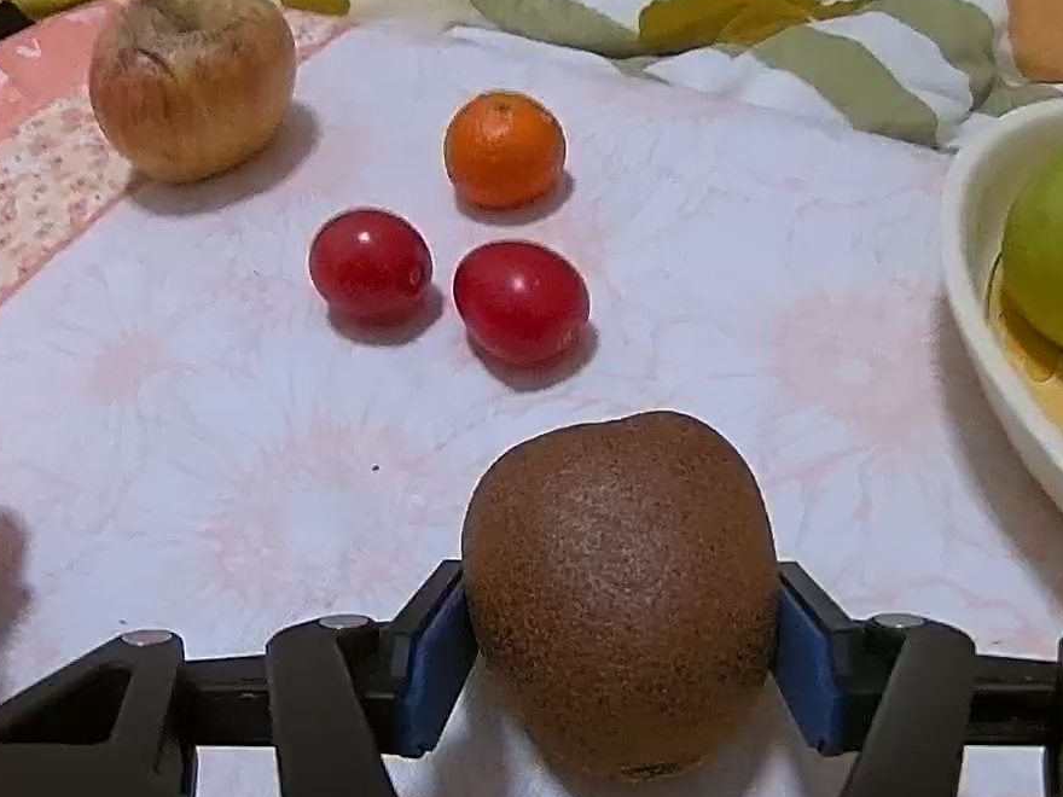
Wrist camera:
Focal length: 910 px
**Question:** The brown fruit at <189, 83> is fixed in place; which horizontal direction should the kiwi be shifted to reach it? Answer in JSON.
**Answer:** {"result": "left"}

**Question:** Robot gripper fingers open to 20 millimeters: is the kiwi too wide to fit between them? Answer in JSON.
**Answer:** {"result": true}

**Question:** On the screen, to get to the kiwi, which vertical direction does the brown fruit at <189, 83> need to take? Answer in JSON.
**Answer:** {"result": "down"}

